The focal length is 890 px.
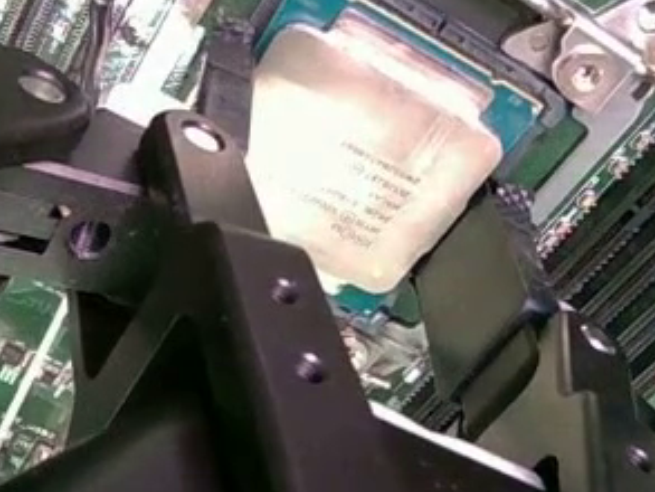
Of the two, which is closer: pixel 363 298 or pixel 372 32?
pixel 372 32

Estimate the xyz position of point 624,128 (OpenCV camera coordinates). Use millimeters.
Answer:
(50, -20, 152)

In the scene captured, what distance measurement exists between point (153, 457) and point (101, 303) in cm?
4.7

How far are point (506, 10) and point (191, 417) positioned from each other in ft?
0.30

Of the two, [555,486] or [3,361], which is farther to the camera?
[3,361]

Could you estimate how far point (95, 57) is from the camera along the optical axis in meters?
0.14

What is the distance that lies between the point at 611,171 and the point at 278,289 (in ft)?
0.30

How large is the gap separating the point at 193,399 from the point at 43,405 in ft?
0.42

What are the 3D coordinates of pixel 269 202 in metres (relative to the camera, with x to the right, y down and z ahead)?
(-0.010, -0.007, 0.148)

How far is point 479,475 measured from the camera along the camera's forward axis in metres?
0.09

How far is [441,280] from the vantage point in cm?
15.1

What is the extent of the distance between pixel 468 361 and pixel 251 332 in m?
0.06

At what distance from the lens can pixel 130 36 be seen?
14.3 cm

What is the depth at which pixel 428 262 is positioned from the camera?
160mm

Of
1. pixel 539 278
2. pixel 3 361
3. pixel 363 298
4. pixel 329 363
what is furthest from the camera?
pixel 3 361

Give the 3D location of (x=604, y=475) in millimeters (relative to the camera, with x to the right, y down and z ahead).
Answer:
(27, 23, 90)

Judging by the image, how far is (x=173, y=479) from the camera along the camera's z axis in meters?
0.07

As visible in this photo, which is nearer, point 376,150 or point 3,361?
point 376,150

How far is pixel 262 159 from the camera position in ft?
0.47

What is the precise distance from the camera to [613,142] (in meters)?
0.15

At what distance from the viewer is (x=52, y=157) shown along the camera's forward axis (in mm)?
102

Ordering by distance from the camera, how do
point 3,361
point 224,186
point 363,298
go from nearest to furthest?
1. point 224,186
2. point 363,298
3. point 3,361

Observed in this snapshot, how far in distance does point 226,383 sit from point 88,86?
0.287ft
